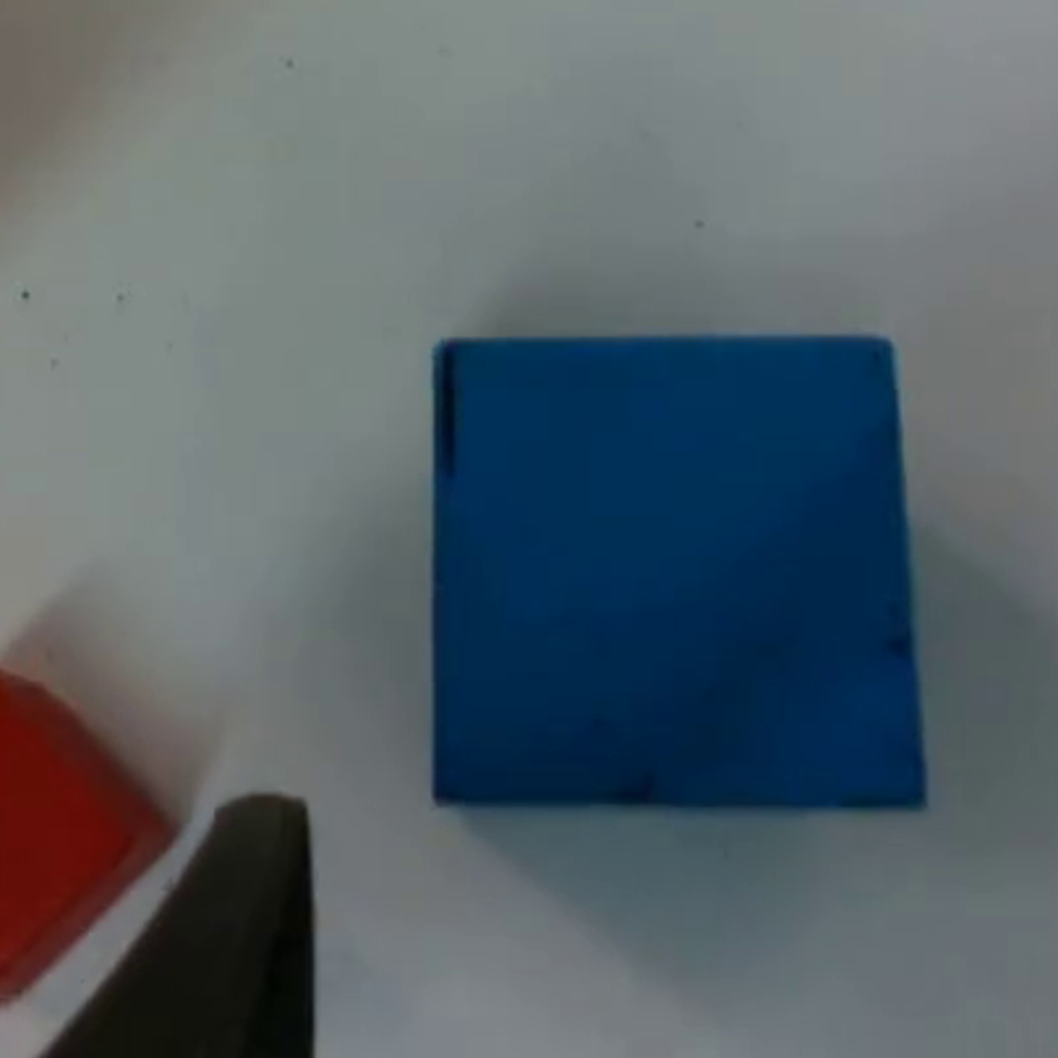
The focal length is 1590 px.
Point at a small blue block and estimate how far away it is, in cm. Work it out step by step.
Pixel: (675, 534)
Opposite edges: (434, 572), (907, 572)
Size in pixels = 907 - 434 = 473 px
Real size ≈ 5.0 cm
Depth = focal length × real size / size in pixels = 1590 × 5.0 / 473 = 16.8 cm
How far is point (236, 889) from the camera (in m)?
0.097
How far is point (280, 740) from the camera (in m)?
0.216
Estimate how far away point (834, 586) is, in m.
0.170
